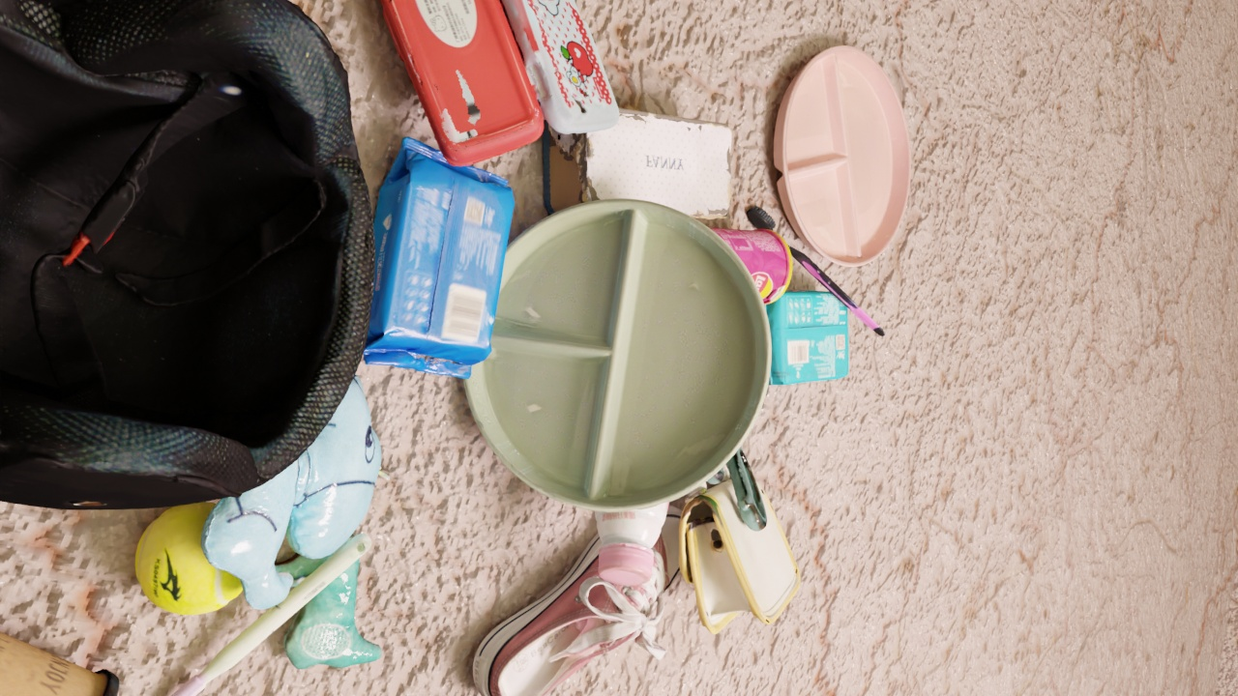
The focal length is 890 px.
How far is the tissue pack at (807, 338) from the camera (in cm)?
89.6
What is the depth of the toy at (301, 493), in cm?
55.5
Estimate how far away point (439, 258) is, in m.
0.598
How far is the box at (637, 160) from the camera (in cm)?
74.5
